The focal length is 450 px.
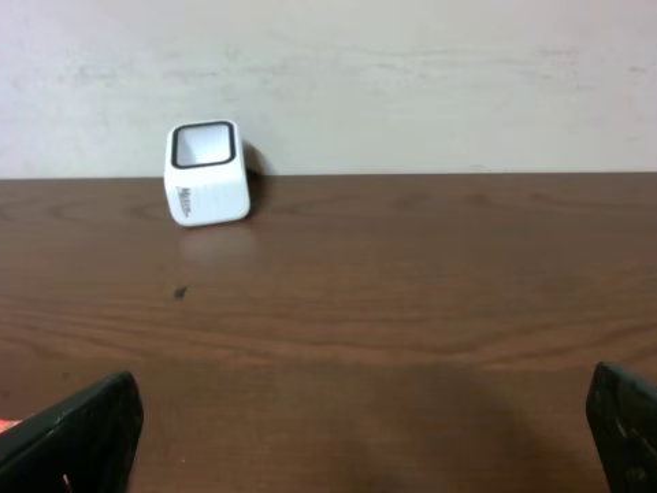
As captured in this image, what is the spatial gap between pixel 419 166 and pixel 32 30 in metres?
0.513

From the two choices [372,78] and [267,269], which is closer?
[267,269]

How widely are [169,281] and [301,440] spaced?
21.9cm

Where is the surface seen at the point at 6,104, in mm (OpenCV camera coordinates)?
(-439, -194, 629)

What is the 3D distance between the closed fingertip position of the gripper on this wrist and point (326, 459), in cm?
18.3

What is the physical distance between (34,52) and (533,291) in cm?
65.1

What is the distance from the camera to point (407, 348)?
0.323m

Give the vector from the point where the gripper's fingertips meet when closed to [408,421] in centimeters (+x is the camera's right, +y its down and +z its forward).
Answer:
(4.4, 7.3, 17.6)

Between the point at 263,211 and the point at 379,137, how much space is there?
0.177m

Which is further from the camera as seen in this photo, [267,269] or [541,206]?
[541,206]

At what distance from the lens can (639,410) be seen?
0.246 ft

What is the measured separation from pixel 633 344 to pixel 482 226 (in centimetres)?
18.9

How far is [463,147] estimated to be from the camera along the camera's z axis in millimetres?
556

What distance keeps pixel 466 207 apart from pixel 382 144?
0.144m

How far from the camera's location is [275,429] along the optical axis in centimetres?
27.6

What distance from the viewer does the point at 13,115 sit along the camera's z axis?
2.089ft

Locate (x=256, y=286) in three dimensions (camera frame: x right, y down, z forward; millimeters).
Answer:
(-64, 36, 404)

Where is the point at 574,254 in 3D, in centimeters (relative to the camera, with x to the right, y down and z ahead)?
(23.3, 0.7, 40.5)

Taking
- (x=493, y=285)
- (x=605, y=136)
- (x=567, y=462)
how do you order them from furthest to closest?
(x=605, y=136) > (x=493, y=285) > (x=567, y=462)

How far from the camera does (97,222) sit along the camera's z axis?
0.541 meters

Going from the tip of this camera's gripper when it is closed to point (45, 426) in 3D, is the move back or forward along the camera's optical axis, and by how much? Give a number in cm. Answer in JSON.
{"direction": "back", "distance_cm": 2.0}

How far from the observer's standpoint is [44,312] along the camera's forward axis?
398 mm

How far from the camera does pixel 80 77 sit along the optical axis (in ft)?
1.934

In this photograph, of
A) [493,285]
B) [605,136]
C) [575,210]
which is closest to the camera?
[493,285]

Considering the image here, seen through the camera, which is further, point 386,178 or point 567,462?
point 386,178

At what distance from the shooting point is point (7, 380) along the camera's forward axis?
0.333 meters

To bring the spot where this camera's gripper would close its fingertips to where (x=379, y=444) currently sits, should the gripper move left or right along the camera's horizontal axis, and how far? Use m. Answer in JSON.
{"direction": "right", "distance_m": 0.025}
